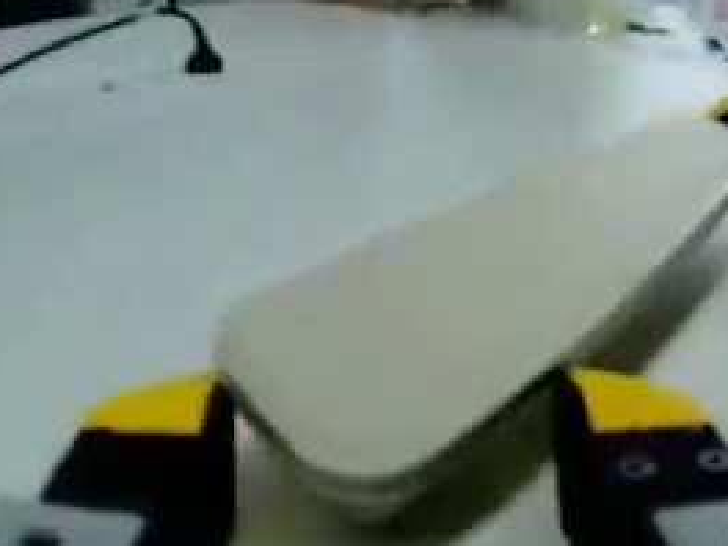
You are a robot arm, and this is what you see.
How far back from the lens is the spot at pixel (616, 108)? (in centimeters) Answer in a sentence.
The spot at pixel (616, 108) is at a depth of 41.0 cm.

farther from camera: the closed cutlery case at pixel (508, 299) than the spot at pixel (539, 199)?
No

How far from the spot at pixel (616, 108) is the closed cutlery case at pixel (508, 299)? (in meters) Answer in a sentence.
distance from the closed cutlery case at pixel (508, 299) to the spot at pixel (616, 108) is roughly 0.358 m

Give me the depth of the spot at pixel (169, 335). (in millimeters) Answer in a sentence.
Along the camera's viewing axis, the spot at pixel (169, 335) is 178 mm out.

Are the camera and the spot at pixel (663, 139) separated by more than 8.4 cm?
Yes

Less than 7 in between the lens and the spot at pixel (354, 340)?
Yes

